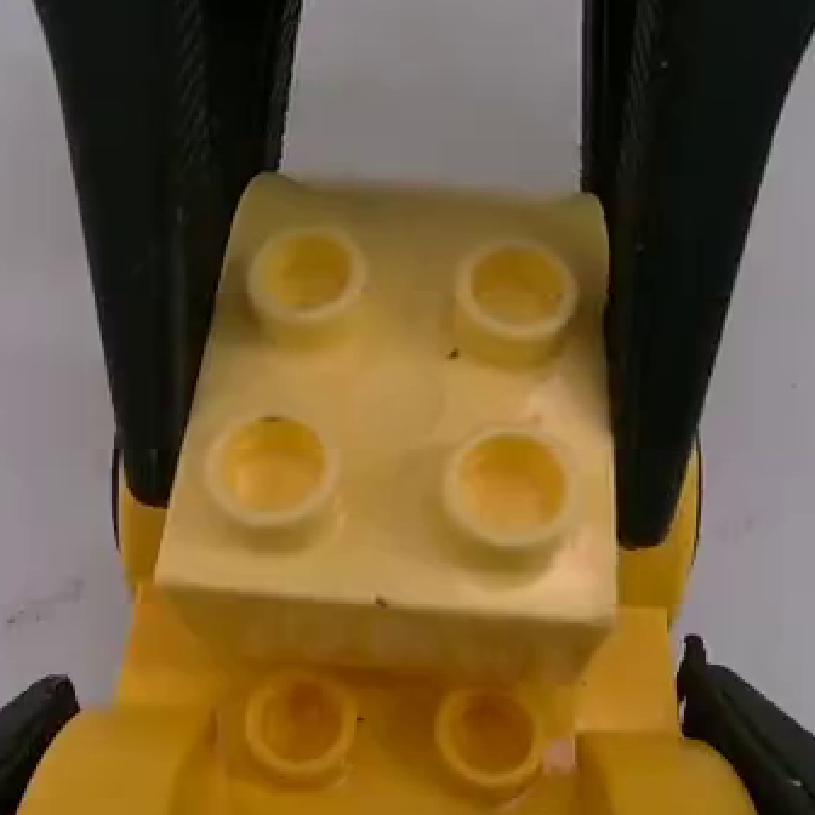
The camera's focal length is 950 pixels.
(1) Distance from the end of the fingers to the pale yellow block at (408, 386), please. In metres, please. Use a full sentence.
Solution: The pale yellow block at (408, 386) lies roughly 0.038 metres from the fingertips.
